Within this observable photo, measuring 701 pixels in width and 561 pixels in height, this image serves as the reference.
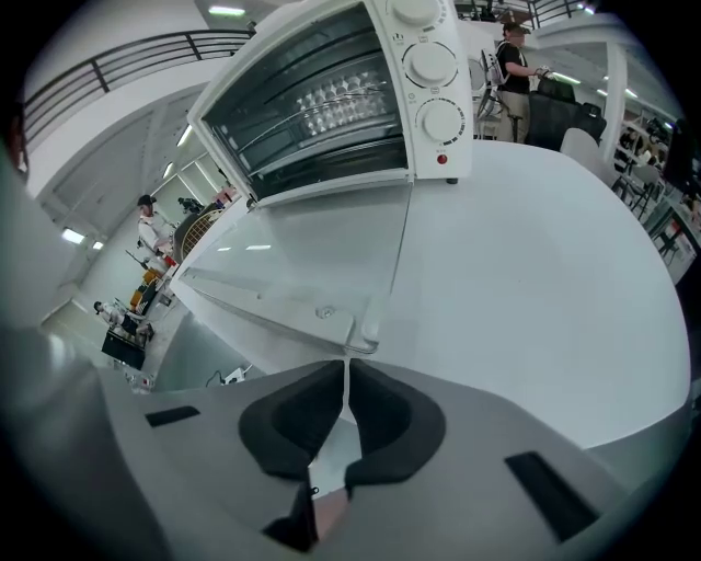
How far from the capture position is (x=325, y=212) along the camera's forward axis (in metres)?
0.252

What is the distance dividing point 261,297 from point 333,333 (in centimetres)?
6.5

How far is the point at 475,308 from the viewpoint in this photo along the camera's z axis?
112 mm

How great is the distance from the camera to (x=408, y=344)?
116 millimetres

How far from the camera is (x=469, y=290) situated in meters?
0.121

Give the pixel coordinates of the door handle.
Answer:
(366, 328)

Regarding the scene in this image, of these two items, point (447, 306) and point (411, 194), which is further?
point (411, 194)

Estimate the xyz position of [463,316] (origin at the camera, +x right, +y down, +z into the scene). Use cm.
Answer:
(9.0, 2.9, 11.3)

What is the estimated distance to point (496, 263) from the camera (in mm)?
124

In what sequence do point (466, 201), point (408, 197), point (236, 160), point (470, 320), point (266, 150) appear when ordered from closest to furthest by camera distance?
point (470, 320)
point (466, 201)
point (408, 197)
point (236, 160)
point (266, 150)

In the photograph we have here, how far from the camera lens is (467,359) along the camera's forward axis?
9.5 cm

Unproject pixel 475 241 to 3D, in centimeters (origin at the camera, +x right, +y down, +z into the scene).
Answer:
(13.0, -3.8, 14.3)

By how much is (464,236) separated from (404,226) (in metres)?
0.068

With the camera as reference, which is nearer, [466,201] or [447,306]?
[447,306]

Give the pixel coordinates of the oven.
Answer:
[338,92]

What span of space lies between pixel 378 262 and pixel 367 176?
140mm

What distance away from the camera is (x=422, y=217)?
18.5 centimetres

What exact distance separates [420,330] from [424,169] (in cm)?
19.1

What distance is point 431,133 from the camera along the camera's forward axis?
13.5 centimetres
